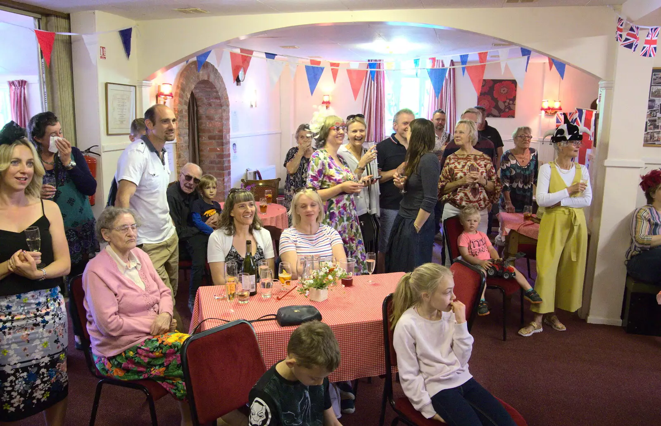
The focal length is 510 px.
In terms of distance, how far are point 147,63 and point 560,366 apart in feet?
14.8

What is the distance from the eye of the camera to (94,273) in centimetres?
243

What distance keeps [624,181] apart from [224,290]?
11.3 feet

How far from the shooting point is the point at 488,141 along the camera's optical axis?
5668 mm

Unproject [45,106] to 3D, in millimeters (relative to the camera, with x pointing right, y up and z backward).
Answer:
(-2554, 952, -4578)

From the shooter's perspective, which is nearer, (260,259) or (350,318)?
(350,318)

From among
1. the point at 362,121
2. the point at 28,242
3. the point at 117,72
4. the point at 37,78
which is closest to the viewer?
the point at 28,242

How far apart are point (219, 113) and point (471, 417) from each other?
272 inches

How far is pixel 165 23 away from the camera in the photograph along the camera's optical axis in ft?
16.2

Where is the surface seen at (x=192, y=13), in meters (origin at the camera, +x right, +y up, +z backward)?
(-1.27, 1.84, -4.70)

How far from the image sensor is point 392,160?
14.8 feet

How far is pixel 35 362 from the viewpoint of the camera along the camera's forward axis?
2.36 metres

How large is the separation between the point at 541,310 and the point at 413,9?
2.79 m

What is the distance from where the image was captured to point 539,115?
35.4ft

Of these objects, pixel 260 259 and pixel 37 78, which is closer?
pixel 260 259

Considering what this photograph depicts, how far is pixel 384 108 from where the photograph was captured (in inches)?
460

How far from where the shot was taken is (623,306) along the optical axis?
4.41m

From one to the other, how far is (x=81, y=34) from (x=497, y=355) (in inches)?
175

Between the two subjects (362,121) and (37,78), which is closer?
(362,121)

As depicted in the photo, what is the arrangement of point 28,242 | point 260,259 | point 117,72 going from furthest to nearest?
point 117,72 > point 260,259 > point 28,242

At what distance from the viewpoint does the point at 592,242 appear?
4.49 meters

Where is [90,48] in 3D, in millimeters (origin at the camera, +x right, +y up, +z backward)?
(-2161, 1485, -4602)

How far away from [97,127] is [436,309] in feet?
12.3
